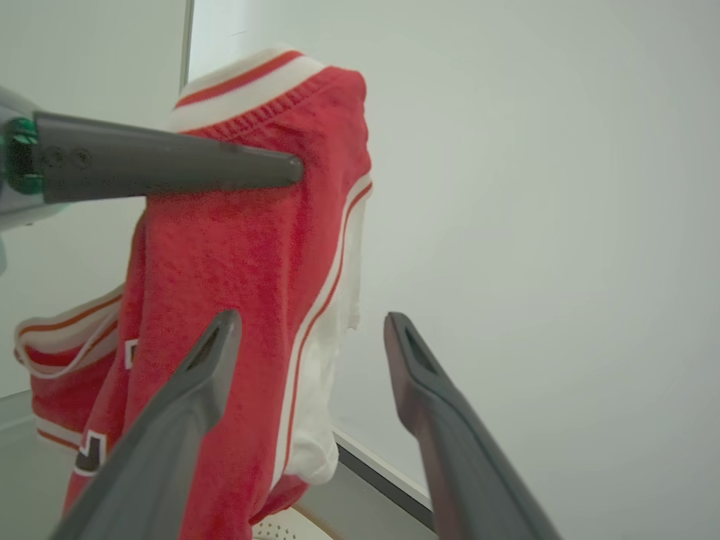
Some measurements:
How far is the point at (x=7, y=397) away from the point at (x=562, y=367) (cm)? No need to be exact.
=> Roughly 92 cm
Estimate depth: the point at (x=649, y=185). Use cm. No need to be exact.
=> Roughly 47 cm
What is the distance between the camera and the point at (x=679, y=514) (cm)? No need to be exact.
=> Roughly 47 cm
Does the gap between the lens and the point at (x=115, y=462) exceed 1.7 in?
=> Yes
